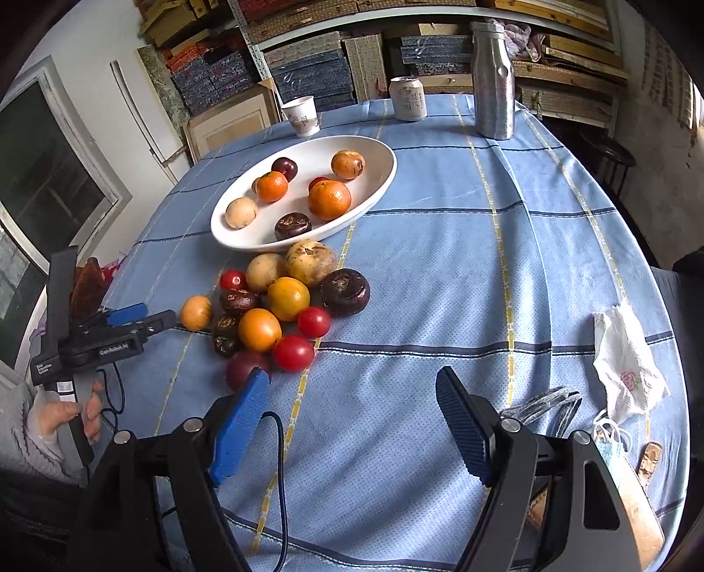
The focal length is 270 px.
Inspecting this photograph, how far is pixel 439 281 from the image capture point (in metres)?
0.23

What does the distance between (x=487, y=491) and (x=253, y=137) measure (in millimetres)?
821

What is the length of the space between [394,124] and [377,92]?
93.8 centimetres

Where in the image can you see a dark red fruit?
[244,368]

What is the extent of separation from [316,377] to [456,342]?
0.11 meters

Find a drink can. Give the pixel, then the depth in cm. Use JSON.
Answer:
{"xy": [408, 98], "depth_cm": 39.3}

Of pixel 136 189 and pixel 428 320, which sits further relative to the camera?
pixel 136 189

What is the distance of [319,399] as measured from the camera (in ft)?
0.64

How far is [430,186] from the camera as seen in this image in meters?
0.30

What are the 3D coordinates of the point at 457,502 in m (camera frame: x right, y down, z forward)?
(0.066, 0.128, 0.127)

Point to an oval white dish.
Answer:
(379,185)

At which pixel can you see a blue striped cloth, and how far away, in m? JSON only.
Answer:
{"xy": [440, 273], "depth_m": 0.232}

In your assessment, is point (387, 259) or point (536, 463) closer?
point (536, 463)

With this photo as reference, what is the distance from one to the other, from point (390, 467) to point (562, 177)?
39.5cm

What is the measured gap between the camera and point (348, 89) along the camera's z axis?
106.8 cm

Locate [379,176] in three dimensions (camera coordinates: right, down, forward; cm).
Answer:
(3.2, -15.2, 30.8)

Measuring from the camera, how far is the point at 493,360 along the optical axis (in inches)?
6.80

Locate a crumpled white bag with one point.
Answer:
(625, 365)

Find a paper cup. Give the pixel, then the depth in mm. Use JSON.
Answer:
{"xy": [302, 115], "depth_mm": 460}

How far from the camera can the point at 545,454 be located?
0.06 m

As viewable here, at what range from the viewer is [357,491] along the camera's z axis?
0.491ft

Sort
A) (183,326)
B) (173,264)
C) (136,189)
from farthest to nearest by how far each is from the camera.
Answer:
(136,189)
(173,264)
(183,326)

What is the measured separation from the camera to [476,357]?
183mm
